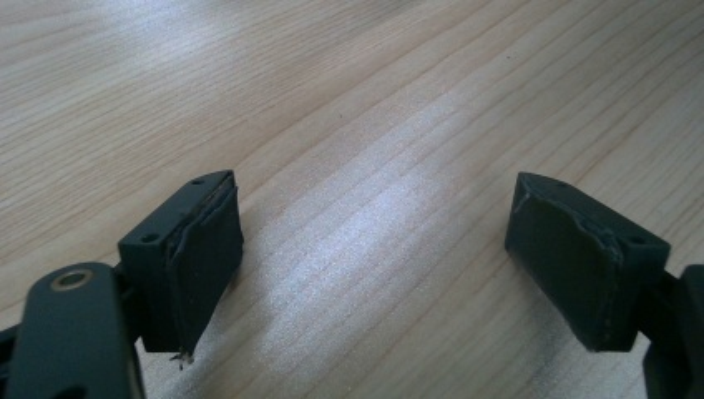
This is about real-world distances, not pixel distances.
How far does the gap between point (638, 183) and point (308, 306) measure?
0.366 feet

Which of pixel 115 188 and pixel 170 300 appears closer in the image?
pixel 170 300

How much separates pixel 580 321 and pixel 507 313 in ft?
0.112

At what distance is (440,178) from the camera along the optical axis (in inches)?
4.52

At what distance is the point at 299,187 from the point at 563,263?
0.074 metres

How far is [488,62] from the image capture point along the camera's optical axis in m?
0.136

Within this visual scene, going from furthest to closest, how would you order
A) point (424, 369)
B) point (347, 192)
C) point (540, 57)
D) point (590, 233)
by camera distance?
point (540, 57) → point (347, 192) → point (424, 369) → point (590, 233)

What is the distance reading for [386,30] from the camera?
0.467 ft

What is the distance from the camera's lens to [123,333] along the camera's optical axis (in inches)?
1.99

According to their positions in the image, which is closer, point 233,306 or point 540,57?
point 233,306

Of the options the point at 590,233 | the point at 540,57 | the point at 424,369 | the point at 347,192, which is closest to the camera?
the point at 590,233

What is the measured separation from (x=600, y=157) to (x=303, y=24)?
11.9 cm

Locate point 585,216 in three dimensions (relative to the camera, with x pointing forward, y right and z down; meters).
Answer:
(0.064, 0.042, 0.003)

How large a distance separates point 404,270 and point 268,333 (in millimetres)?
41

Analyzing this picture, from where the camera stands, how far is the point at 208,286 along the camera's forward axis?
77 mm

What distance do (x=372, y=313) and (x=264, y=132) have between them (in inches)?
2.67

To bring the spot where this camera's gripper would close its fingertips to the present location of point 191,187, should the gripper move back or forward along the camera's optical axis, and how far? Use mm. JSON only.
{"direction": "back", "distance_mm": 27}

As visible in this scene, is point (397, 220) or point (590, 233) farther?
point (397, 220)

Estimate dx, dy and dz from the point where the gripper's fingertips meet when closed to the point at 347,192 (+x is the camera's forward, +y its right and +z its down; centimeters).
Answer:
(0.5, -0.6, 0.2)

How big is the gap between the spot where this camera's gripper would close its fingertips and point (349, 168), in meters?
0.011

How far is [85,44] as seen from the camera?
0.445 ft

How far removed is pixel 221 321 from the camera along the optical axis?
95mm

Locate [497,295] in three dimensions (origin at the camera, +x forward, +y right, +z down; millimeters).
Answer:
(100, 40, 26)

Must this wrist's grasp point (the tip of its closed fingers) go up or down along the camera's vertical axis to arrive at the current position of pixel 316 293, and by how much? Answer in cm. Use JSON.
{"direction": "down", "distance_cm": 3.0}

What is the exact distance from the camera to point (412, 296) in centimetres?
9.9

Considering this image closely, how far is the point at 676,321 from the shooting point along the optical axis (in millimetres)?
52

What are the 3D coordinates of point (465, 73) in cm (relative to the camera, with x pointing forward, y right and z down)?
(13.4, 4.2, -4.7)
